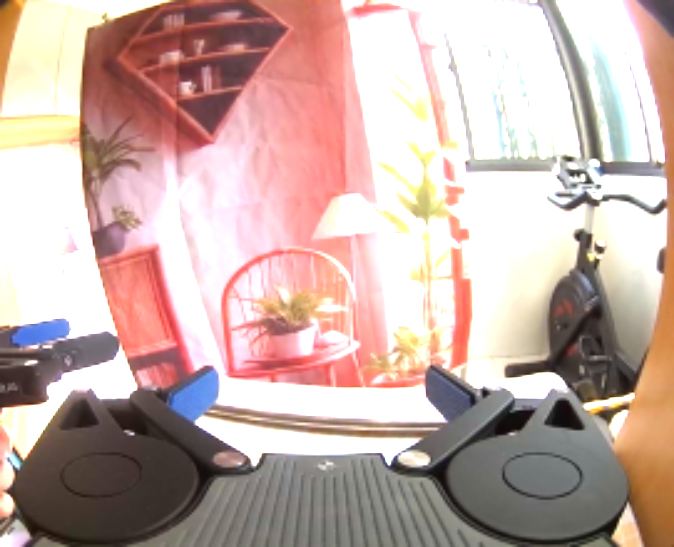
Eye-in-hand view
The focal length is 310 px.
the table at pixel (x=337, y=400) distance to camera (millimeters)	675
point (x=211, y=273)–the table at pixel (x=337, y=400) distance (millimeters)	462
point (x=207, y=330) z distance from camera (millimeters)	845
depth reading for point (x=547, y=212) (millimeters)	1182
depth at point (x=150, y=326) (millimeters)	780
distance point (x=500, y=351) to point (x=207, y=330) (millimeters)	1406
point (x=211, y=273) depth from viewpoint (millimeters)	808
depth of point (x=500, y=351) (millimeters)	1445
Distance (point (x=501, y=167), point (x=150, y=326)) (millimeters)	1565
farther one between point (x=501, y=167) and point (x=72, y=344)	point (x=501, y=167)
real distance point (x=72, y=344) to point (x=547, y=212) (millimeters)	1655
